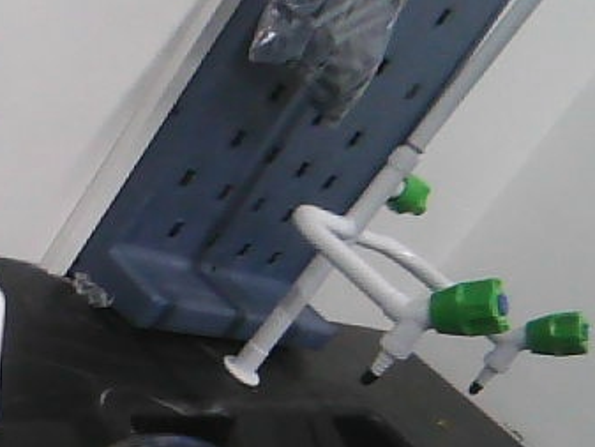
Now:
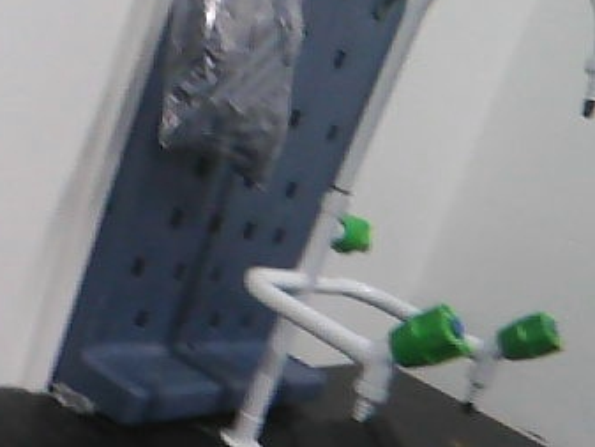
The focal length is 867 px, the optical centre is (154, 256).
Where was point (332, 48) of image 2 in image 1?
[440, 3]
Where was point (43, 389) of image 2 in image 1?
[62, 274]
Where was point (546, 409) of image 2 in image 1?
[538, 418]
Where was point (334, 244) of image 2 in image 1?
[391, 200]
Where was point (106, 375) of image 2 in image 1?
[130, 273]
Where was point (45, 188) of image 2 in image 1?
[118, 71]
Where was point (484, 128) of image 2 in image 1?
[560, 128]
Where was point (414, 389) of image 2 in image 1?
[413, 363]
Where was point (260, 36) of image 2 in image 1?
out of view
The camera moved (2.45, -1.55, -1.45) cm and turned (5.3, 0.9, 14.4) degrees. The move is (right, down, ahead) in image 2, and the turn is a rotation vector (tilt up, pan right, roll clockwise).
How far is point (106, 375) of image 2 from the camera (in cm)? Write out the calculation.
In image 1: (130, 273)
Lens distortion: small
With the camera's turn undone = (130, 273) rotated by (-5.3, -0.9, -14.4) degrees = (131, 360)
Disparity in x = 131 - 106 = 25 px
Pixels from centre = 131 - 154 = -23 px
Depth = (focal length * move right - pixels from centre * move ahead) / disparity = (867 * 2.45 - (-23) * (-1.45)) / 25 = (2124.15 - 33.35) / 25 = 2090.8 / 25 = 83.6 cm
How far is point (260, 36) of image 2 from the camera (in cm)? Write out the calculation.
In image 1: out of view, so can't triangulate
Depth by eye: about 80.7 cm
